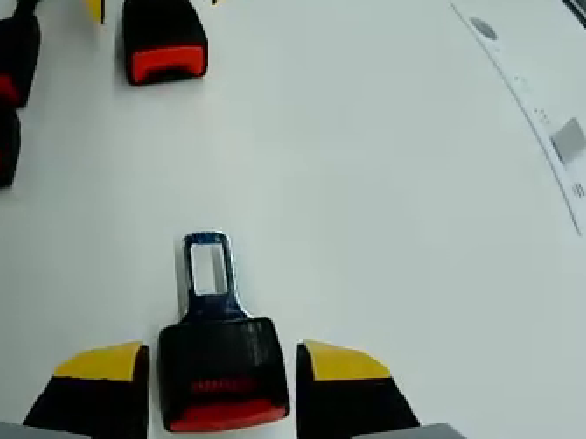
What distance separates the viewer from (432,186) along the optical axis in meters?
0.240

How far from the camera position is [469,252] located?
0.746ft

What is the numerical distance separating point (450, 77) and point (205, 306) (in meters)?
0.299

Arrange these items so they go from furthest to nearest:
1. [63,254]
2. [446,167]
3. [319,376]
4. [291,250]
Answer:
[446,167]
[291,250]
[63,254]
[319,376]

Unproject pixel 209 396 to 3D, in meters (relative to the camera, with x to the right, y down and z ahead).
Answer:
(-0.028, 0.066, 0.124)

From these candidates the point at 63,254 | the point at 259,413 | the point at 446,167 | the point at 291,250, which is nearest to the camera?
the point at 259,413

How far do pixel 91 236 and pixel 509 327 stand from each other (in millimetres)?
261

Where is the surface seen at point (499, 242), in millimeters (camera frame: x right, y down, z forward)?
(152, 19, 241)

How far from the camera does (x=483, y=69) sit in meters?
0.347

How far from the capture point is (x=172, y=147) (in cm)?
19.4

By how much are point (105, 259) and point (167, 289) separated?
0.108 ft

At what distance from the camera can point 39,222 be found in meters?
0.153

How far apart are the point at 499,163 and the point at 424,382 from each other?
0.193 m

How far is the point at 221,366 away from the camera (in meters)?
0.130

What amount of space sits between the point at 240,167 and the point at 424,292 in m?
0.127

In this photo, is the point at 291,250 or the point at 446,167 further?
the point at 446,167

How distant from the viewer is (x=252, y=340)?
0.138 metres

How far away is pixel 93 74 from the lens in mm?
200

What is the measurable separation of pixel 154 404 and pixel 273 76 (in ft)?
0.693

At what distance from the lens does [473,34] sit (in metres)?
0.374

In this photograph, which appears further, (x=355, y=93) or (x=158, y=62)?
(x=355, y=93)

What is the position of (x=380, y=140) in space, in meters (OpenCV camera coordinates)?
(0.060, -0.051, 0.243)

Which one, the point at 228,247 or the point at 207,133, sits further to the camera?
the point at 207,133
